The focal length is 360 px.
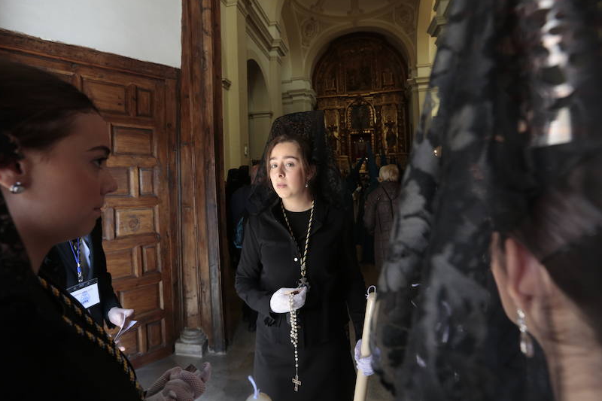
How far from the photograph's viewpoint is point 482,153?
45cm

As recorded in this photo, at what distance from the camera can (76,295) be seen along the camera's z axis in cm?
192

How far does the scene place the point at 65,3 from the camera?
2.90 metres

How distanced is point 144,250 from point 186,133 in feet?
3.97

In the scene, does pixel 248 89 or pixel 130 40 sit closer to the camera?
pixel 130 40

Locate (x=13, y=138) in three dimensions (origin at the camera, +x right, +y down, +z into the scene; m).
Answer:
(-0.49, -0.11, 0.60)

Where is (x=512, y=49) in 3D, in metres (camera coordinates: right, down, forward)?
(0.26, -0.19, 0.45)

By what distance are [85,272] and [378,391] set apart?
2437mm

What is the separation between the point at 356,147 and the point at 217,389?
13967mm

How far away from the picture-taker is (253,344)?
3.95 metres

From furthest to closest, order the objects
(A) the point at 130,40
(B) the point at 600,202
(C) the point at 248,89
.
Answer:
(C) the point at 248,89, (A) the point at 130,40, (B) the point at 600,202

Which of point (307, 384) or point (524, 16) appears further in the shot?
point (307, 384)

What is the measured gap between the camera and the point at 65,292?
969 millimetres

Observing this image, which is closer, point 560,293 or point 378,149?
point 560,293

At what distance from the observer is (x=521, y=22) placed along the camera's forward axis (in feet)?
1.43

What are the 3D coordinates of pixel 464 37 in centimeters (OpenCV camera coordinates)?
(22, -22, 49)

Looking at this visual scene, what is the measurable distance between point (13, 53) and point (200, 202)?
1870 millimetres

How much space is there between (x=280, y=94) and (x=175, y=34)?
6.96m

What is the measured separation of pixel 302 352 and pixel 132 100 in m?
2.73

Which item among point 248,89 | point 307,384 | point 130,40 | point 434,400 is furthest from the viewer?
point 248,89

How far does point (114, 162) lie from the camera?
3.15 m

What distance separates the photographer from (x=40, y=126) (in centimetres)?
66

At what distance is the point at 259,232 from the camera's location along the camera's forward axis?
1941 millimetres
